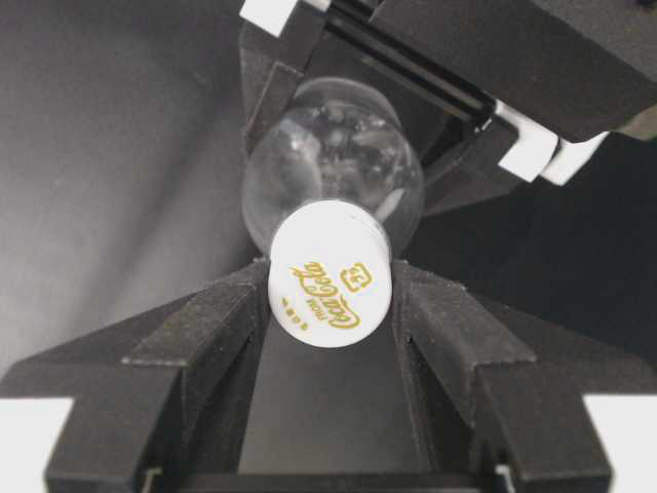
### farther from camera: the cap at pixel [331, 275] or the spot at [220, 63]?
the spot at [220, 63]

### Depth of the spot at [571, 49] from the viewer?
~12.7 cm

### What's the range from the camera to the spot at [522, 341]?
~9.6 cm

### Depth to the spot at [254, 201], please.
~21.7 cm

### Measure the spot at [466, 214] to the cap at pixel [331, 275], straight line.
~21.3 cm

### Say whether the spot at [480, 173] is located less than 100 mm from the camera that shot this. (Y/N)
N

